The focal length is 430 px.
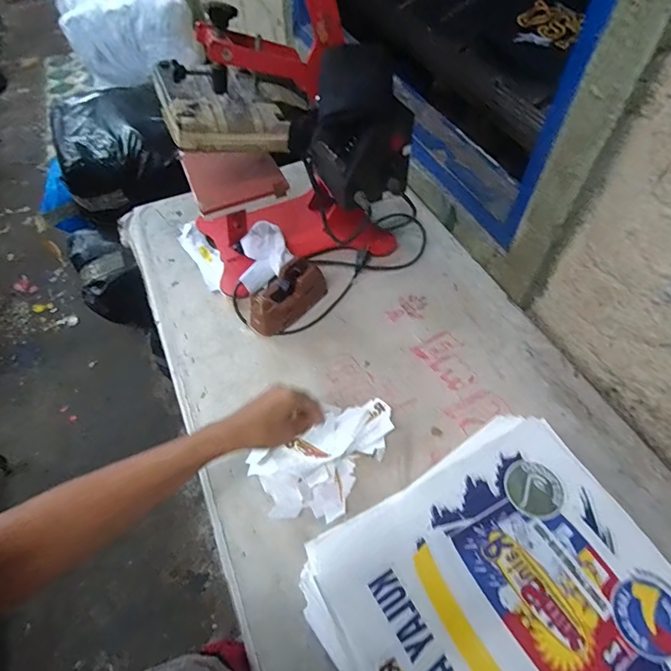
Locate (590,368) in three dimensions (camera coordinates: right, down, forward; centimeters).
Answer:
(43.7, 5.7, 74.2)

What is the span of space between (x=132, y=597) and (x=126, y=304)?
83.6 cm

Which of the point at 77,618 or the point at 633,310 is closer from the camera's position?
the point at 633,310

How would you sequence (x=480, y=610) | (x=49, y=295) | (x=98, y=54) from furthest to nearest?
(x=98, y=54)
(x=49, y=295)
(x=480, y=610)

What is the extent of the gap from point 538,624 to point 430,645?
12.5 centimetres

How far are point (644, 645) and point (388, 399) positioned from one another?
41.6cm

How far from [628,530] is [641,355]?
248 mm

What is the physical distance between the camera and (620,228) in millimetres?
596

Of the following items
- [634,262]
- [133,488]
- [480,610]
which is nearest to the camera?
[133,488]

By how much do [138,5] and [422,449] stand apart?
264.0cm

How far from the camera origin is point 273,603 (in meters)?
0.545

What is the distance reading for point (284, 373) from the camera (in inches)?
29.36

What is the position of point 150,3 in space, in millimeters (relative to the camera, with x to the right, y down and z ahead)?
(-945, -1693, 2203)

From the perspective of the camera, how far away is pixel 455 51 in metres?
1.775

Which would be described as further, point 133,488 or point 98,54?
point 98,54

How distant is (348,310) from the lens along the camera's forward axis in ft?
2.695

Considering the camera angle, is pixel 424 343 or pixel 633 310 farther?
pixel 424 343

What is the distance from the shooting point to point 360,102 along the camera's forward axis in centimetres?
60.7

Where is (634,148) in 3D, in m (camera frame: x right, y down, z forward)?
(0.376, -0.235, 0.544)

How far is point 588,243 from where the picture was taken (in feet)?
2.137

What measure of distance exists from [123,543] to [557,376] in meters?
1.307

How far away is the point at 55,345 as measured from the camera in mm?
1814

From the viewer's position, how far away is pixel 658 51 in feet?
1.547
